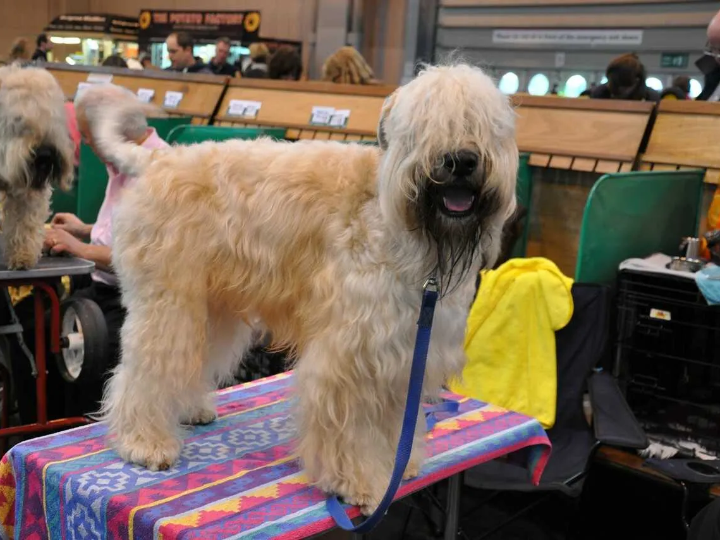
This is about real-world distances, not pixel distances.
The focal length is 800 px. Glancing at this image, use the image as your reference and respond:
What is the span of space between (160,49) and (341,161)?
1070 cm

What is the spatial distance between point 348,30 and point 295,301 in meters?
9.23

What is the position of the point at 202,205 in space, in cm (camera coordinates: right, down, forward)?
(-37, -15, 185)

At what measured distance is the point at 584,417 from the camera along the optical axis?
10.8 ft

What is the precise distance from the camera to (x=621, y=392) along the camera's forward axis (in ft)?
10.4

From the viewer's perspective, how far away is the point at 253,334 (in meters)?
2.30

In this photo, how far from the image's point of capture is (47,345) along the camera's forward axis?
3.58 meters

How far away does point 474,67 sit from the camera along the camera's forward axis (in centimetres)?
171

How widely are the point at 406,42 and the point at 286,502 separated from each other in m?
8.78

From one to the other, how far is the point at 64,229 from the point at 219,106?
9.03 ft

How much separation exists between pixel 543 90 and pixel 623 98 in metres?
4.29

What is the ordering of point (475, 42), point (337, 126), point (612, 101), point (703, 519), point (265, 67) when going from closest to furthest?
point (703, 519)
point (612, 101)
point (337, 126)
point (265, 67)
point (475, 42)

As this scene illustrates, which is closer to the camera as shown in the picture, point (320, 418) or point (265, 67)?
point (320, 418)

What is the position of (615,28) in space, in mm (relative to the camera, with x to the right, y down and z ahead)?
(2699, -2556, 8509)

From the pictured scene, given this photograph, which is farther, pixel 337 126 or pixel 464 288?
pixel 337 126

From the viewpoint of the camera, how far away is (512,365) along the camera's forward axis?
3.28m

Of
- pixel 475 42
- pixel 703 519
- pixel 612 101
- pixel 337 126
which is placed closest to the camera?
pixel 703 519

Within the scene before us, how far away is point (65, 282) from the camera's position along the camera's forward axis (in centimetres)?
381

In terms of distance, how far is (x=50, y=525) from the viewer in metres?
1.93

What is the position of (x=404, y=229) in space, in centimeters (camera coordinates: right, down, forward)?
(9, -8, 163)

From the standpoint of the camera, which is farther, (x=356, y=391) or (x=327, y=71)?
(x=327, y=71)

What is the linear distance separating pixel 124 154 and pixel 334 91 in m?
3.56

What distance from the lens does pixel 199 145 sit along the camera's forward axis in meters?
1.97
